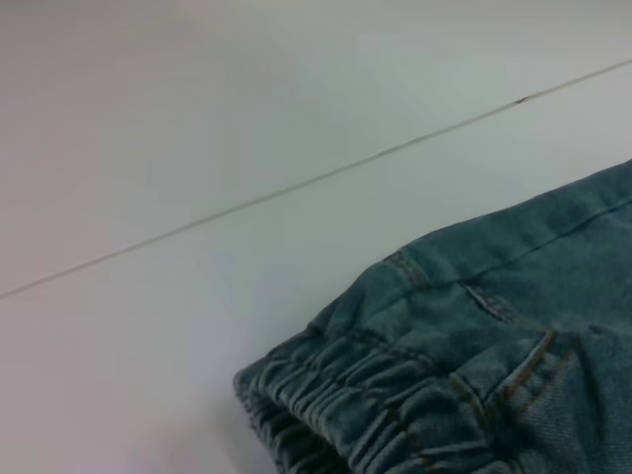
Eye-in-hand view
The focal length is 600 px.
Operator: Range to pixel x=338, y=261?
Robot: 328 mm
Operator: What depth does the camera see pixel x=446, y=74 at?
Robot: 522 mm
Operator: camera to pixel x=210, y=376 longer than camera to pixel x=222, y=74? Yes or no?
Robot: no
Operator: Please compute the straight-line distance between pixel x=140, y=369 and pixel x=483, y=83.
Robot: 376 mm
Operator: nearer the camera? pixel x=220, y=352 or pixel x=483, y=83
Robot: pixel x=220, y=352
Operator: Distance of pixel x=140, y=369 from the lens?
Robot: 271 mm
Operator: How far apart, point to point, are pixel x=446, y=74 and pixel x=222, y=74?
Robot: 196 mm
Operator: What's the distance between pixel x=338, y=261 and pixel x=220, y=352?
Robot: 86 mm
